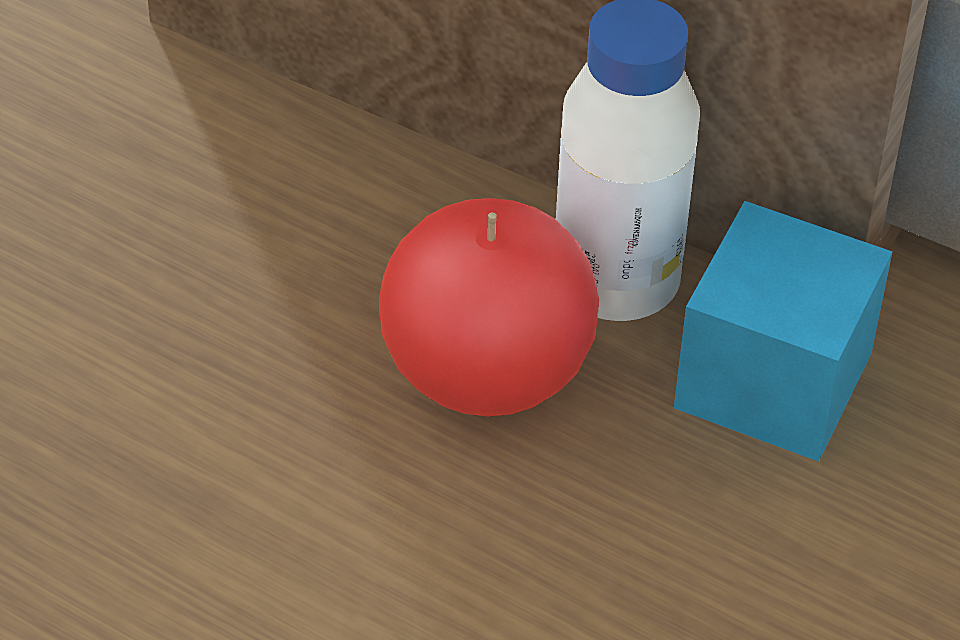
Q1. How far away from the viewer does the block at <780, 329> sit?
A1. 806mm

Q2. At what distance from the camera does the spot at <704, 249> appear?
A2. 893mm

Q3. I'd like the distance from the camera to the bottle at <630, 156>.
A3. 814mm

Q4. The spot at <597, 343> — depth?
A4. 866mm

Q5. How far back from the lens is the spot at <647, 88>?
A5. 801mm

